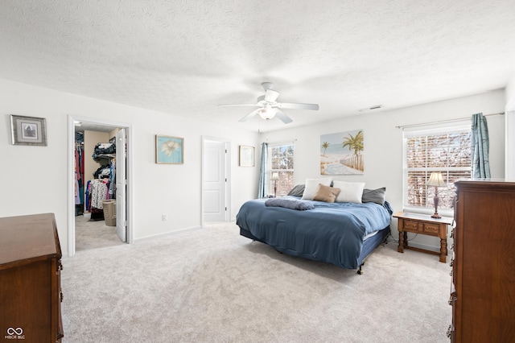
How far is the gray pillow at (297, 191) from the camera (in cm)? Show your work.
Opposite edges: (288, 192), (303, 192)
Physical span ~ 33.0 cm
Span in pixels = 303 - 288 = 15 px
Focal length ~ 220 px
Depth = focal length * physical span / span in pixels = 220 * 33.0 / 15 = 484.0 cm
